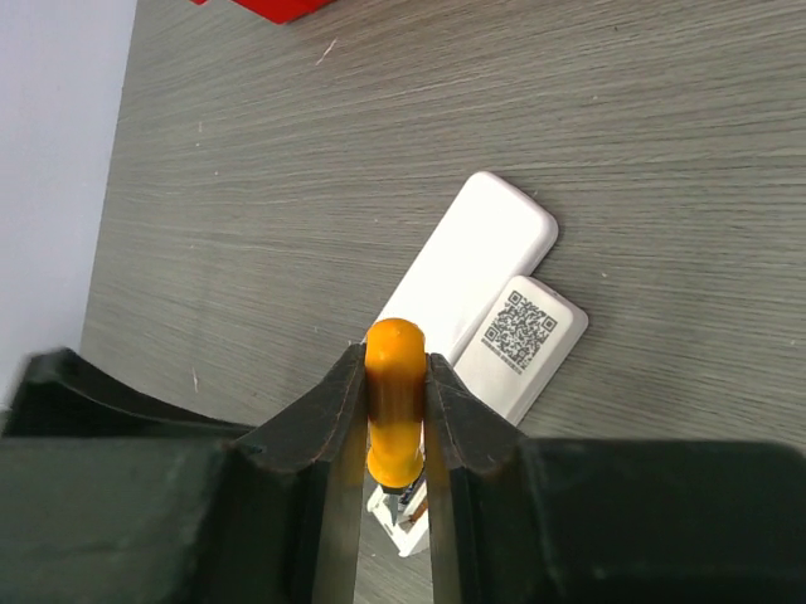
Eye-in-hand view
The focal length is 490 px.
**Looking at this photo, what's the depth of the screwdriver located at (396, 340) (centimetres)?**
12 centimetres

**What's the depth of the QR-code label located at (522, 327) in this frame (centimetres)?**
21 centimetres

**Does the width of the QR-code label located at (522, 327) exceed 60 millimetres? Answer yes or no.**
no

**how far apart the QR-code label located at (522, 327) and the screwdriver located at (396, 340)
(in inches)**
4 inches

